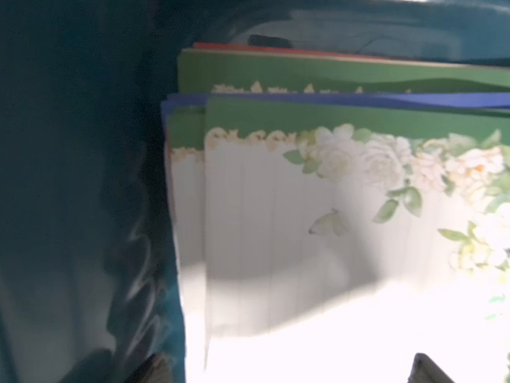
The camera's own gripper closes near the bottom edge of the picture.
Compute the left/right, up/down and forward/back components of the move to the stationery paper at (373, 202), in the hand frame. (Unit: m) right 0.027, then up 0.040, then forward 0.025
